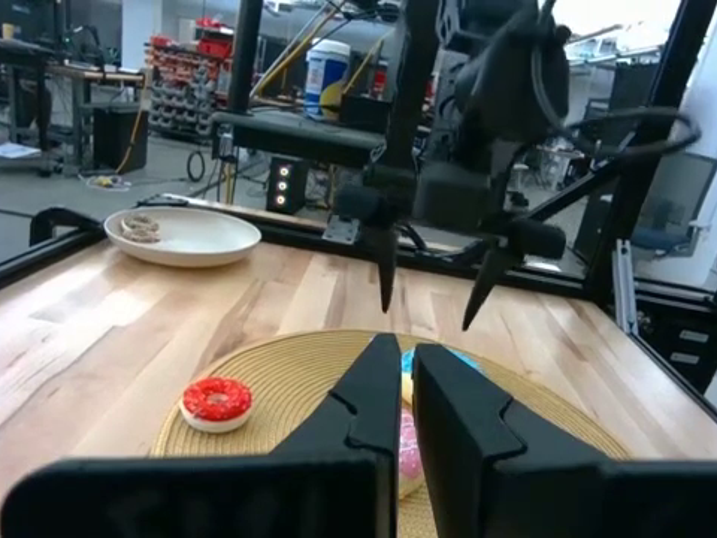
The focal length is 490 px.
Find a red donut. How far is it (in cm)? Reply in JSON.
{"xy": [218, 398], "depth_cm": 33.6}
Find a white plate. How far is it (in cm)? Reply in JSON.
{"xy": [208, 239], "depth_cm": 68.4}
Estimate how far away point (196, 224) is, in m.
0.703
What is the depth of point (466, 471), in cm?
6.7
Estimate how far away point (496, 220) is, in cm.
39.1
